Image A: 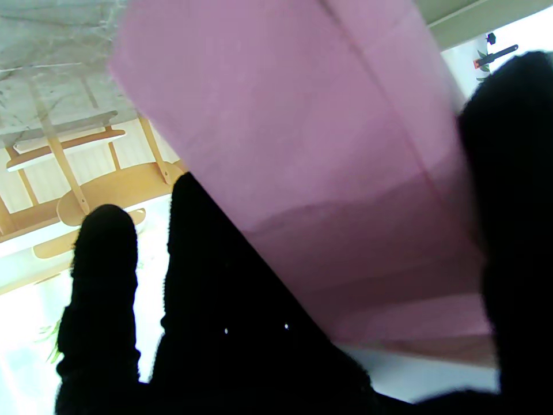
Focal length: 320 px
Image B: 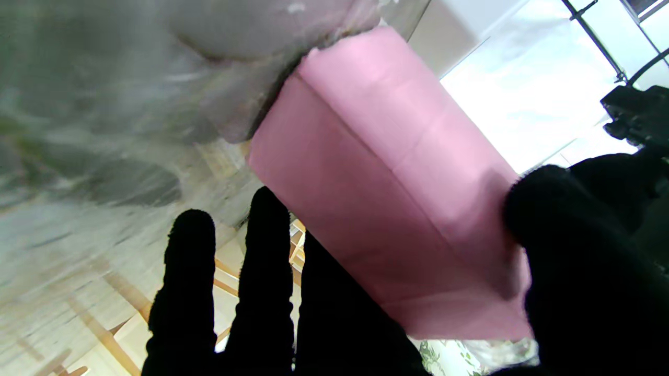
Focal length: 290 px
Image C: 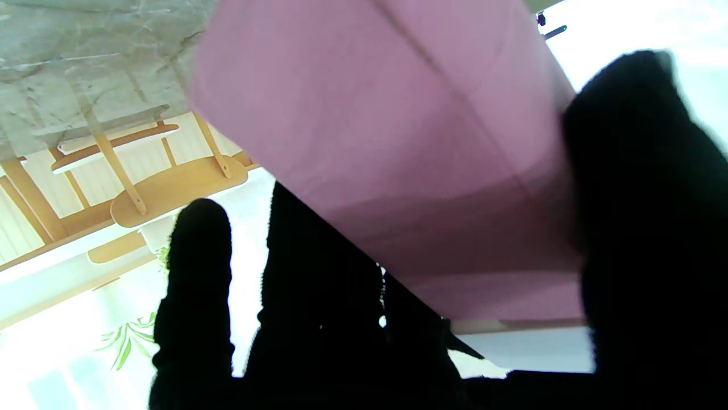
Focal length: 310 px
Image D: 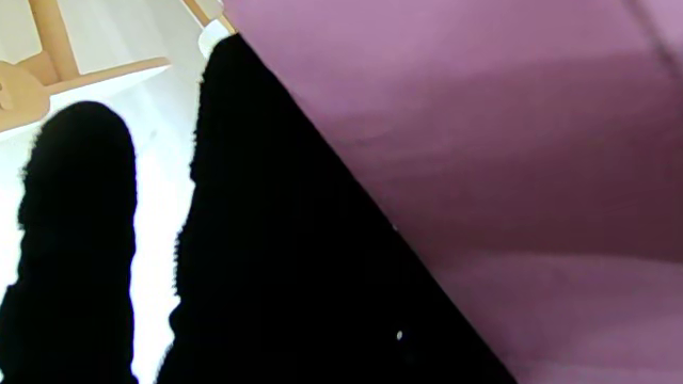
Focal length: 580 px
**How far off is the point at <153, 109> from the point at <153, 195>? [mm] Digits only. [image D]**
67

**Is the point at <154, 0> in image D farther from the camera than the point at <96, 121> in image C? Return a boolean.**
True

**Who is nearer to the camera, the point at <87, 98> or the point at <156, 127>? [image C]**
point at <87, 98>

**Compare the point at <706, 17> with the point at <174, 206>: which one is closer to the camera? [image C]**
point at <174, 206>

